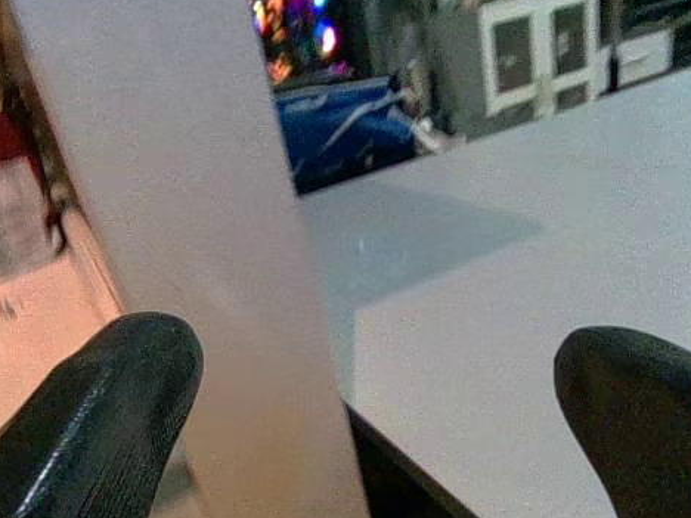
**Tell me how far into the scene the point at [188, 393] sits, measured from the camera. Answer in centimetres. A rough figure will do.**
10 centimetres

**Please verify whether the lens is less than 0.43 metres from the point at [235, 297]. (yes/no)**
yes

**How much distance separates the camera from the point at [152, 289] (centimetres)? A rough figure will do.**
21 centimetres

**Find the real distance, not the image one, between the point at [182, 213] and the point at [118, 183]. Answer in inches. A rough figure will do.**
1 inch

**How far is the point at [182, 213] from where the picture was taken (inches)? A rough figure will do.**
8 inches

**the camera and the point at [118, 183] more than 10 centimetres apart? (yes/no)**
yes

